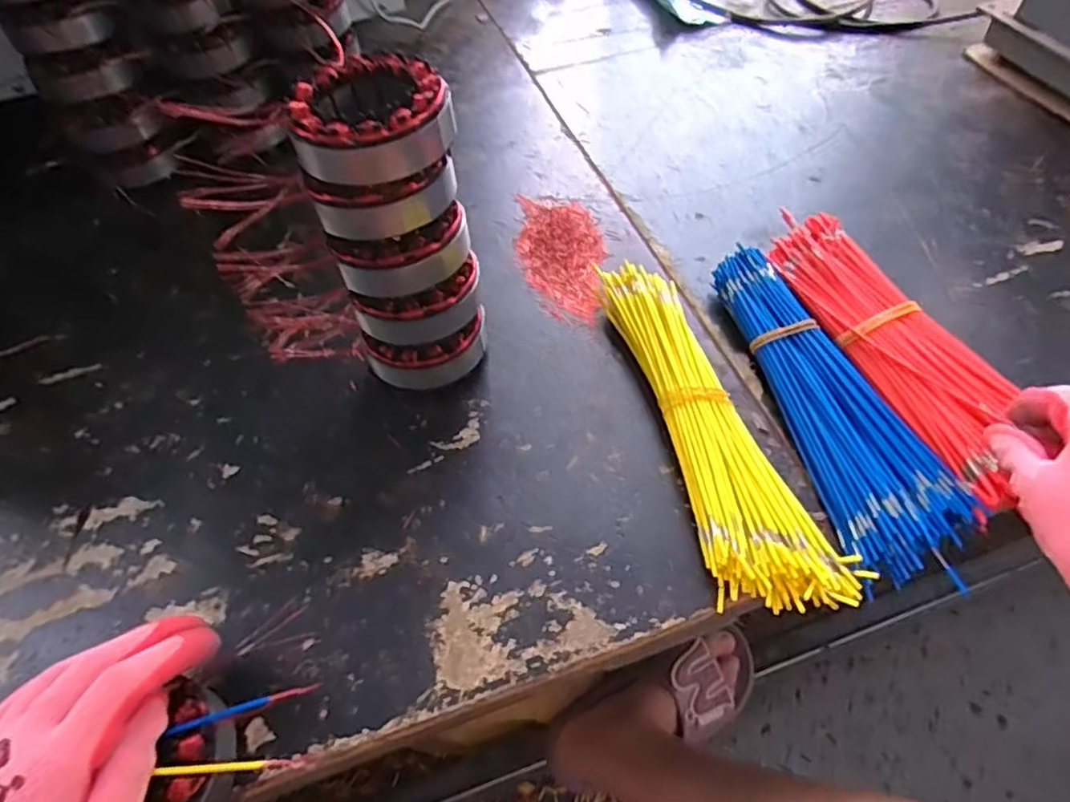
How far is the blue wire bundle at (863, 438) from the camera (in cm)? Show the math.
Opposite edges: (720, 301), (962, 583)
Actual span ≈ 24.5 cm
Span in pixels = sqrt((962 - 720)^2 + (583 - 301)^2) = 372 px
Focal length ≈ 640 px
Depth = focal length * actual span / span in pixels = 640 * 24.5 / 372 = 42.2 cm
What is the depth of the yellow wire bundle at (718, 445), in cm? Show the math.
Opposite edges: (596, 269), (835, 609)
Actual span ≈ 27.1 cm
Span in pixels = sqrt((835 - 596)^2 + (609 - 269)^2) = 416 px
Depth = focal length * actual span / span in pixels = 640 * 27.1 / 416 = 41.7 cm
